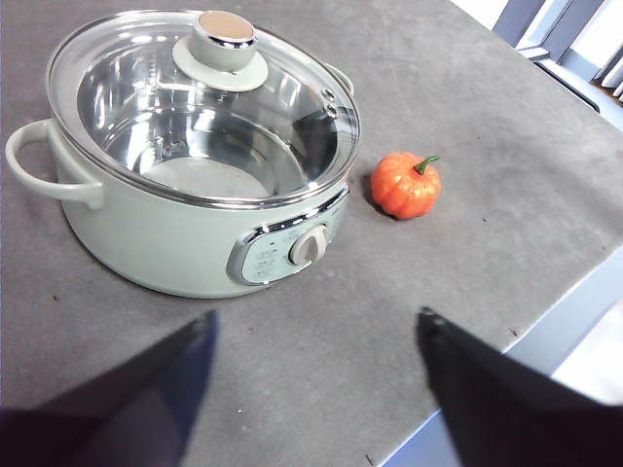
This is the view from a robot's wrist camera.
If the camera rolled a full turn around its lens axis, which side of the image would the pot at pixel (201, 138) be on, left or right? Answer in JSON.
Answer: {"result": "left"}
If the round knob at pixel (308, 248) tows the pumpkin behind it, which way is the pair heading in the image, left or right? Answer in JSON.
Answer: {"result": "left"}
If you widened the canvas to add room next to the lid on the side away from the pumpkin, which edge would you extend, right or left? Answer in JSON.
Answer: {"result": "left"}
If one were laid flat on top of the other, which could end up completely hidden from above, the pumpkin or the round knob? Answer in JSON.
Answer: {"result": "the round knob"}
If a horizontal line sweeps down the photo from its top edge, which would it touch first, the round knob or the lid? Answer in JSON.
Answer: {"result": "the lid"}
